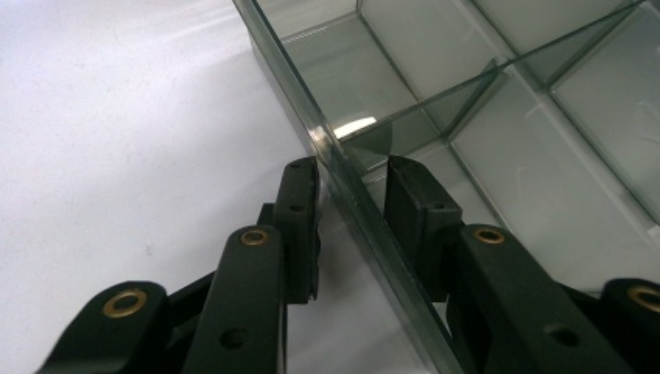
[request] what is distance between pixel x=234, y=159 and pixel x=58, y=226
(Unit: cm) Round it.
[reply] 6 cm
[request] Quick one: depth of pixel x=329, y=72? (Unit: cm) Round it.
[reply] 13 cm
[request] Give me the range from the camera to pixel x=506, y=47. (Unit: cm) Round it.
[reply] 13 cm
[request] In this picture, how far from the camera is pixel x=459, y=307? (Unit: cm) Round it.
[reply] 6 cm
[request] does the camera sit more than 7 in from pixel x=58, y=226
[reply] no
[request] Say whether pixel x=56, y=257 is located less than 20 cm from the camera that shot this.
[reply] yes
